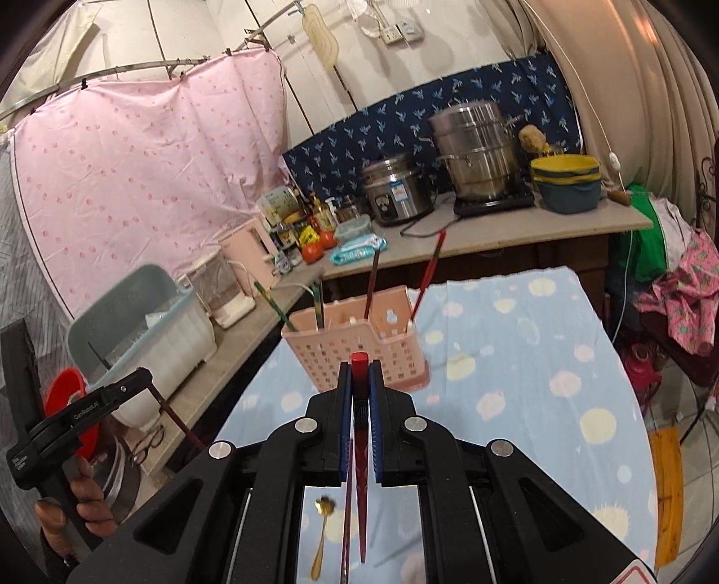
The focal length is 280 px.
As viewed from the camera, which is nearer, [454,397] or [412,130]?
[454,397]

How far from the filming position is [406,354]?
0.380m

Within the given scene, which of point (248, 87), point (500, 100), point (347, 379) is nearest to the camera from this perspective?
point (347, 379)

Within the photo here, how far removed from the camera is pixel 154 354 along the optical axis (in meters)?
0.509

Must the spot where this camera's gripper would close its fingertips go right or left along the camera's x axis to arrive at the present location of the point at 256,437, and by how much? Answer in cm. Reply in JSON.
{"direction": "left", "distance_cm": 18.7}

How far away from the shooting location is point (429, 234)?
2.834 ft

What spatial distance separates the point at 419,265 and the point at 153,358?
31.71 inches

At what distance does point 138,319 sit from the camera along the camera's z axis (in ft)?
2.131

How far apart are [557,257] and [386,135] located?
88.6cm

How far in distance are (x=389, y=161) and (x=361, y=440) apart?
101.8 cm

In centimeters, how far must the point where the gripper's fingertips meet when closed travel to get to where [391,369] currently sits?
27.5

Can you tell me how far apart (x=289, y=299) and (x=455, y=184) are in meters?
0.665

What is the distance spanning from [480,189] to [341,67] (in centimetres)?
97.6

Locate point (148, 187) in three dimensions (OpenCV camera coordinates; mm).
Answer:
(-750, -402, 702)

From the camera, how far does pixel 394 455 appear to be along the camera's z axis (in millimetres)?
66

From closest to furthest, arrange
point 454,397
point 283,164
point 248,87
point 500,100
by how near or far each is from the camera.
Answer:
point 454,397
point 500,100
point 248,87
point 283,164

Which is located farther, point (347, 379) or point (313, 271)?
point (313, 271)

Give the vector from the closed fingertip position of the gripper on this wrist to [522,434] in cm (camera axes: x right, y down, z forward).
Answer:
(19.3, 12.4, 13.9)

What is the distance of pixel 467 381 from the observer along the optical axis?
14.84 inches

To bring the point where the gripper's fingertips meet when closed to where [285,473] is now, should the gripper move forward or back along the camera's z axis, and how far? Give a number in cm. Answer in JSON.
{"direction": "back", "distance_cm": 7.4}

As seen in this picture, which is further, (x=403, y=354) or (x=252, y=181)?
(x=252, y=181)

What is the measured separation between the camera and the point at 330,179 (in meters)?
1.359

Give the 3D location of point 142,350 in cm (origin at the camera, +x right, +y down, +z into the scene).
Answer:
(-49.6, 11.0, 47.8)

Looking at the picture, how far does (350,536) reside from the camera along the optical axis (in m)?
0.239

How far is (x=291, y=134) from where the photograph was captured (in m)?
1.335

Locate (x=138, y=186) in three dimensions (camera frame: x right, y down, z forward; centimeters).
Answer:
(-77.0, -39.9, 66.5)

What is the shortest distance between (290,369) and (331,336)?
0.236 metres
